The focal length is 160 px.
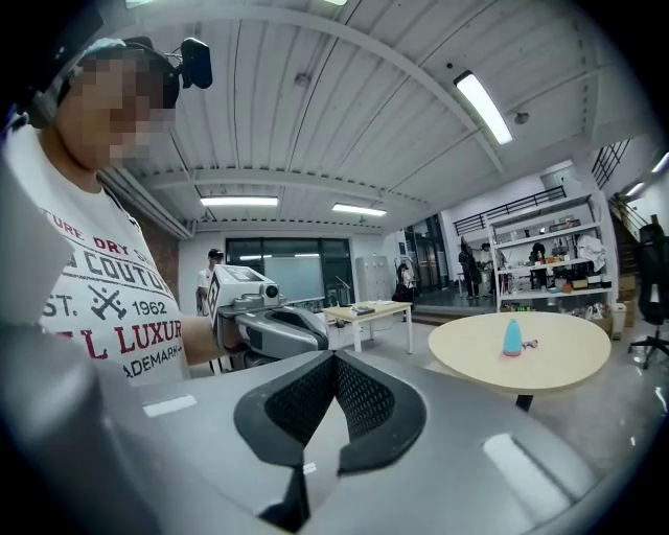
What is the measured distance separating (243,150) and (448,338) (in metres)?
2.69

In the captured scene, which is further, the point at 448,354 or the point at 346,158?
the point at 346,158

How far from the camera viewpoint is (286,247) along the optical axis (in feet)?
13.68

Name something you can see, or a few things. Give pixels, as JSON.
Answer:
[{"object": "bottle", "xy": [511, 338]}]

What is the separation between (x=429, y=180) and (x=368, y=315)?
8.839 feet

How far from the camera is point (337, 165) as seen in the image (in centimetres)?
207.1

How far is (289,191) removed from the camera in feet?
8.55

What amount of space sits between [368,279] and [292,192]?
2.81 m

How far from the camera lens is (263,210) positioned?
3.10 m

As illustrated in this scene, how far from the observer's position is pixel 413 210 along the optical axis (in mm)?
3615

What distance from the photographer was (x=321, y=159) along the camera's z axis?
1911mm

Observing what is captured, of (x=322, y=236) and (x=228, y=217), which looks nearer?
(x=228, y=217)

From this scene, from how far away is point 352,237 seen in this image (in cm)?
469.2

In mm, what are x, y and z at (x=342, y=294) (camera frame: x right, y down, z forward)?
(207, 651, 4640)

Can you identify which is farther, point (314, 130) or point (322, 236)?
point (322, 236)

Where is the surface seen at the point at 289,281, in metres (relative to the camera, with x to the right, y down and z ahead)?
(-1.227, 0.250, 4.093)

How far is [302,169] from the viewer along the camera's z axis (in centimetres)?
208.0

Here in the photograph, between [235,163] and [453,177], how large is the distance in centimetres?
360.0
